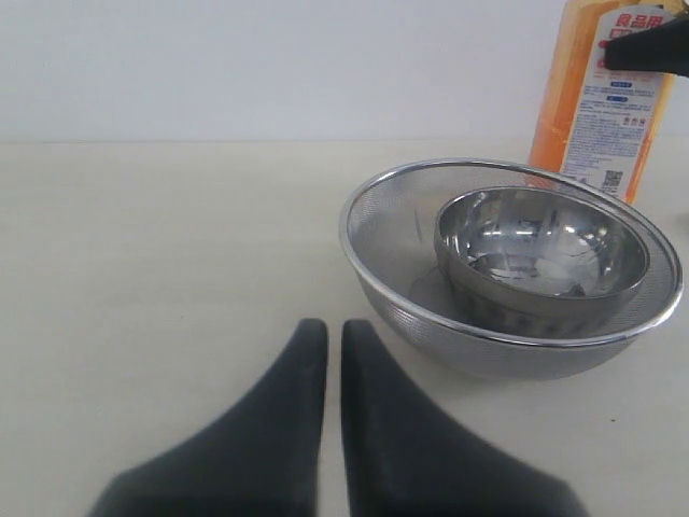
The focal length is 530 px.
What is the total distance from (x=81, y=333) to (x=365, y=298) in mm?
207

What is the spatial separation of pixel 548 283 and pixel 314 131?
365 millimetres

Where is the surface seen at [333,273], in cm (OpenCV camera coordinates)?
(-0.8, 3.2, 44.3)

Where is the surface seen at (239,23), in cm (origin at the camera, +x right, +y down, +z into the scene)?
(-11.1, -22.9, 57.8)

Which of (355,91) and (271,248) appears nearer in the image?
(271,248)

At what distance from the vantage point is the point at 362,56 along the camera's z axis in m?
0.618

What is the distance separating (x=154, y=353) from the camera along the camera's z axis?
36.4cm

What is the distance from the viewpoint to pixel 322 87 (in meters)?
0.631

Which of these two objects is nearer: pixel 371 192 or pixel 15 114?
pixel 371 192

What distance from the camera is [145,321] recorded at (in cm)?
39.0

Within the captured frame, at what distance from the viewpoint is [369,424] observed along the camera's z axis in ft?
0.255

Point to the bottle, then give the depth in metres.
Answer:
[603, 98], 0.422 metres

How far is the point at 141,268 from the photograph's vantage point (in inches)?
17.35

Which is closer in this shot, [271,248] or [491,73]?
[271,248]

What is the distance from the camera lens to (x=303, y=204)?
53.5cm

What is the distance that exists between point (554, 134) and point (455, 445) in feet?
1.427

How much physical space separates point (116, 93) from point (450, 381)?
0.482m

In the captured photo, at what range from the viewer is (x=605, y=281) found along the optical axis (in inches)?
14.77
